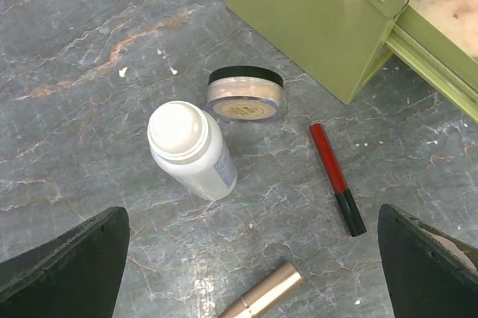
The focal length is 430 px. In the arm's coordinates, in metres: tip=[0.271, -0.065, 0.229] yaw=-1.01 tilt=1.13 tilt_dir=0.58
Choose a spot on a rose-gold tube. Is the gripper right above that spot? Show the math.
Rose-gold tube: pixel (277, 285)
Where the gripper would land: (264, 249)
Offset right in the image ≈ 0.009 m
Offset up in the image ≈ -0.029 m
Image right, in the arm's axes = (cos(yaw), sin(yaw)) = (cos(-1.01), sin(-1.01)) = (0.532, -0.847)
Image up, in the arm's axes = (-sin(yaw), cos(yaw)) = (0.847, 0.532)
Move = offset right × image right + offset up × image up = 0.009 × (0.532, -0.847) + (-0.029) × (0.847, 0.532) = (-0.020, -0.023) m
New position = tip + move = (0.271, -0.065) + (-0.020, -0.023) = (0.251, -0.088) m
Distance to move = √((-0.020)² + (-0.023)²) = 0.030 m
Lined up (within 0.02 m)? 0.030 ≥ 0.02, so no
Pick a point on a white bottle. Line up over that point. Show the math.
White bottle: pixel (189, 151)
Where the gripper would land: (264, 249)
Offset right in the image ≈ -0.038 m
Offset up in the image ≈ 0.045 m
Image right, in the arm's axes = (cos(yaw), sin(yaw)) = (cos(-1.01), sin(-1.01)) = (0.532, -0.847)
Image up, in the arm's axes = (-sin(yaw), cos(yaw)) = (0.847, 0.532)
Move = offset right × image right + offset up × image up = -0.038 × (0.532, -0.847) + 0.045 × (0.847, 0.532) = (0.018, 0.056) m
New position = tip + move = (0.271, -0.065) + (0.018, 0.056) = (0.289, -0.009) m
Distance to move = √(0.018² + 0.056²) = 0.059 m
Lined up to begin with (within 0.02 m)? 0.059 ≥ 0.02, so no
